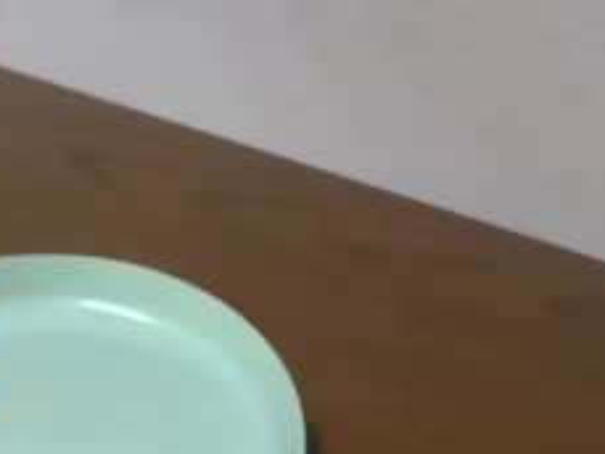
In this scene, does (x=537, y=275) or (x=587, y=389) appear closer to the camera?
(x=587, y=389)

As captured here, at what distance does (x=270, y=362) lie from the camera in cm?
34.1

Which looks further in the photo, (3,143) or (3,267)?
(3,143)

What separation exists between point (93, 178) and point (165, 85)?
0.126 metres

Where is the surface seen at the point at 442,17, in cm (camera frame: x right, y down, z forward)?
(9.2, -13.6, 56.6)

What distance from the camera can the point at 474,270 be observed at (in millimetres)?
542

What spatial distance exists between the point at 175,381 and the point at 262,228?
20.5 centimetres

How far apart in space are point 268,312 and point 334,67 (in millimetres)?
218

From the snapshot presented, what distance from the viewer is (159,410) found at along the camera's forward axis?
1.097 feet

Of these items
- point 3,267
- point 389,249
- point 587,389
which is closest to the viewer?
point 3,267

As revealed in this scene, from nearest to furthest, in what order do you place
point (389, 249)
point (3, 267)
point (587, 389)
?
point (3, 267) < point (587, 389) < point (389, 249)

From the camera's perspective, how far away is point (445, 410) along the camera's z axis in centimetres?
40.6

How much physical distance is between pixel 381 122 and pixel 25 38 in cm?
28.2

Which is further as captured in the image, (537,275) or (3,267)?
(537,275)

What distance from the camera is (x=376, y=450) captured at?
0.371m

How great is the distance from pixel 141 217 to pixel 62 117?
15.0cm

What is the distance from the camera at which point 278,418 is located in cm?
32.4

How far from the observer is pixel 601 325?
1.664 ft

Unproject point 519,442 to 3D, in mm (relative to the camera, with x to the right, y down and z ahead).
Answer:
(103, 102, 393)

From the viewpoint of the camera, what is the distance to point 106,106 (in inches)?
26.10

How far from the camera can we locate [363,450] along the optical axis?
370 mm

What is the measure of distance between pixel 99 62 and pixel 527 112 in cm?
31.8

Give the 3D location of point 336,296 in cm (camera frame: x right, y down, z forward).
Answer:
(2.0, 4.0, 48.2)
